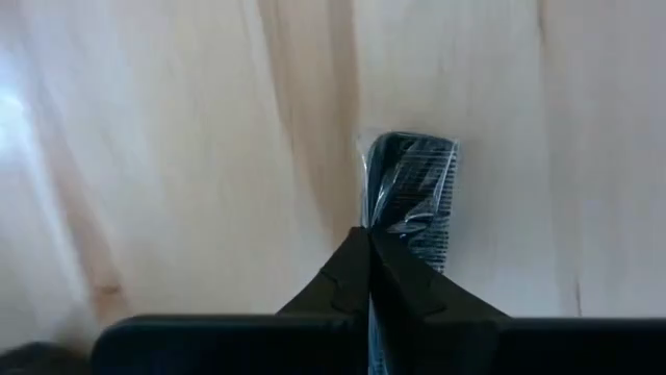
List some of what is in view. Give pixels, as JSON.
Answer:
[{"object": "clear-wrapped black comb", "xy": [412, 193]}]

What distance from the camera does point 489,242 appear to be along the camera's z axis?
0.370 feet

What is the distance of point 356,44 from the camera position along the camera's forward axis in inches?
4.15

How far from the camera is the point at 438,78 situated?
10.5 cm

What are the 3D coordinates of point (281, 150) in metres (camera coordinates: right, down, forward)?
(-0.018, -0.014, 0.114)

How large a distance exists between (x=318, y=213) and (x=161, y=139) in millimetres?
61

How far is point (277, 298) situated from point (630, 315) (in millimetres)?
122

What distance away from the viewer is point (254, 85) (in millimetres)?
111

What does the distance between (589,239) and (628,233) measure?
12 millimetres

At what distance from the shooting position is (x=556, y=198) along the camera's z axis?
108 millimetres

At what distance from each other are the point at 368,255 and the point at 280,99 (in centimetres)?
5.9

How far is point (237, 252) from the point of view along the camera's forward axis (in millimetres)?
122

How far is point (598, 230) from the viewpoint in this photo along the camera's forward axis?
0.11m

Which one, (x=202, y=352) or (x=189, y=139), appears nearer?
(x=202, y=352)

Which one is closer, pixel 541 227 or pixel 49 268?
pixel 541 227

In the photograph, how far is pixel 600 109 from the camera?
0.10 meters

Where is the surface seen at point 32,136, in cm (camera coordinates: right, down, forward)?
(-11.0, -2.0, 12.1)

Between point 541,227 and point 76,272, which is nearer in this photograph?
point 541,227
